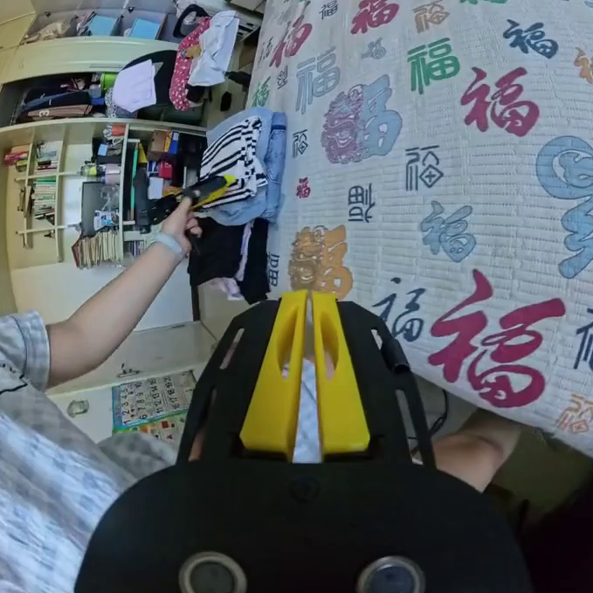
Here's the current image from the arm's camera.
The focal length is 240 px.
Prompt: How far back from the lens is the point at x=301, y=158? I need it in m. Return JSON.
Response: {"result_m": 0.485}

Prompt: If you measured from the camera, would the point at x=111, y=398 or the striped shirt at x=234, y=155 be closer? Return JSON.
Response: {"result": "striped shirt at x=234, y=155"}

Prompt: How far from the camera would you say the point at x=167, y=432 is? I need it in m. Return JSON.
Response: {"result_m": 1.264}

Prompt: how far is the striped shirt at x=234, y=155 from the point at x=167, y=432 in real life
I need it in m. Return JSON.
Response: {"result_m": 1.536}

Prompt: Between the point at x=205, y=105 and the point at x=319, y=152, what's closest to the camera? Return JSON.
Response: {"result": "point at x=319, y=152"}

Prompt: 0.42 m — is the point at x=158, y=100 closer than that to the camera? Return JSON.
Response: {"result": false}

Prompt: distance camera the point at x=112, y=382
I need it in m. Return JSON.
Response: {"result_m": 1.607}

